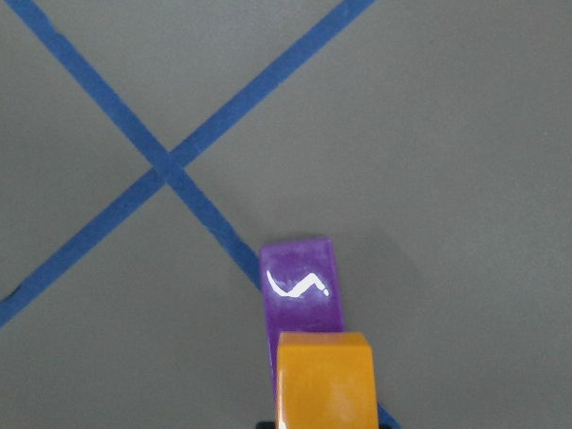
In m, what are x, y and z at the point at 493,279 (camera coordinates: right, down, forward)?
(0.095, 0.030, 0.200)

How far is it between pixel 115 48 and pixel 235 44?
0.06m

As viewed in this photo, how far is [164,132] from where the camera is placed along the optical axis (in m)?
0.20

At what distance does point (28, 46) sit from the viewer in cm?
20.4

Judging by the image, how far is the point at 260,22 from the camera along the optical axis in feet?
0.66

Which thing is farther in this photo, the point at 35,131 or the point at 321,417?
the point at 35,131

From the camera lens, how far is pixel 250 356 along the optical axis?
204mm

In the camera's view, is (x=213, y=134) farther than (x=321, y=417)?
Yes

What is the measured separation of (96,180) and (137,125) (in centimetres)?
3.2

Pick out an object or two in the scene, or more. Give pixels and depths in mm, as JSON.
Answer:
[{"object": "orange trapezoid", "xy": [324, 382], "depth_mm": 137}, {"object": "purple brick", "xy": [301, 286], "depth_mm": 187}]

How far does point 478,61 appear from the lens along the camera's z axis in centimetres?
19.9

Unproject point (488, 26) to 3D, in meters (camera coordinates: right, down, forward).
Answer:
(0.092, -0.086, 0.198)

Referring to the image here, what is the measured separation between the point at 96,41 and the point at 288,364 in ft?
0.55

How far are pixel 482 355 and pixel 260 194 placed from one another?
12.6 cm

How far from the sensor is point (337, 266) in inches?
7.95

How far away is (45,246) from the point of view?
0.675 feet

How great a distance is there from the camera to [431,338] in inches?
7.92
